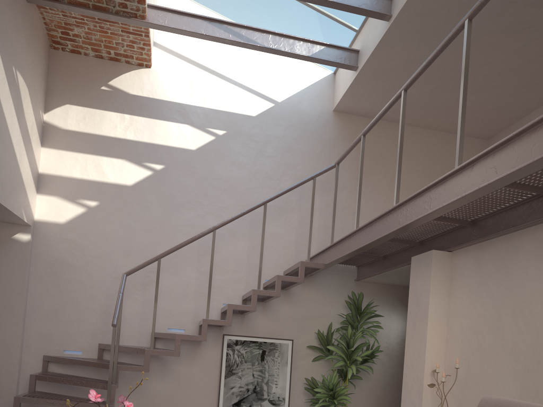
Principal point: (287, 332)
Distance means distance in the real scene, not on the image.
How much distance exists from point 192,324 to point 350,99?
3462mm

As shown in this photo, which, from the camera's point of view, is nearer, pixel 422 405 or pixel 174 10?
pixel 422 405

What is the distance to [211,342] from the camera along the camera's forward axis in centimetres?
604

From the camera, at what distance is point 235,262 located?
20.1ft

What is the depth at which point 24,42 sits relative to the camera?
4.83 metres

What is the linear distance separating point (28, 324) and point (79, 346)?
607mm

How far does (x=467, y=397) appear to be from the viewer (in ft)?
12.5

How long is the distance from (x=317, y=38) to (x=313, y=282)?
2.97m

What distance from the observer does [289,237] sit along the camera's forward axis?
6.27 metres

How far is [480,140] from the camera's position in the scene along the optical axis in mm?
6886

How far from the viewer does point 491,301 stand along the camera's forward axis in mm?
3613

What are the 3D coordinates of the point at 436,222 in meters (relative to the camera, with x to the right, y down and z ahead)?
(1.25, -0.92, 4.03)

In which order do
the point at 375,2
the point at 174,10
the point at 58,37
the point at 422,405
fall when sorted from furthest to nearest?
the point at 58,37
the point at 174,10
the point at 375,2
the point at 422,405

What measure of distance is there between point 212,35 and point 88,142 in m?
1.92

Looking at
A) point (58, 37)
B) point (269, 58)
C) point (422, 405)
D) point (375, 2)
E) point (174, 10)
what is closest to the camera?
point (422, 405)

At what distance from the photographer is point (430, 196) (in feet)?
10.5

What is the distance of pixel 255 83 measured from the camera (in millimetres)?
6189

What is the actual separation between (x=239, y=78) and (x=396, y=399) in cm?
469

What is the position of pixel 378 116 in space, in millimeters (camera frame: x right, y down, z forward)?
(798, -1901, 4236)

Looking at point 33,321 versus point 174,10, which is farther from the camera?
point 33,321

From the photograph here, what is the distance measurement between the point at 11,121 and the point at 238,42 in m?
2.47

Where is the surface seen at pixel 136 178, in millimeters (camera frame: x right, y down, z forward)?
(-1844, -1867, 5861)

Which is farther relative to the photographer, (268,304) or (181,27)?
(268,304)
